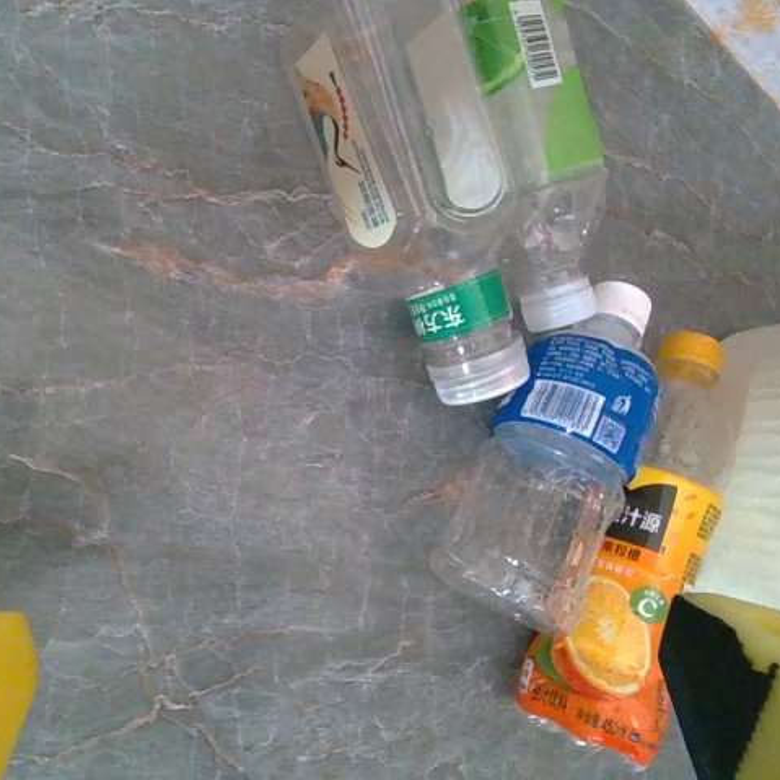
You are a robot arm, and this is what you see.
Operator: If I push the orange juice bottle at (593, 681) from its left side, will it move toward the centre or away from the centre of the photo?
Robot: Away from the centre.
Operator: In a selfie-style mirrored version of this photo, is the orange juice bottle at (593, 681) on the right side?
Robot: No.
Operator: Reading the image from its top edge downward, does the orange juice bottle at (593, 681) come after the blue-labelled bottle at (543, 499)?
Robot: Yes.
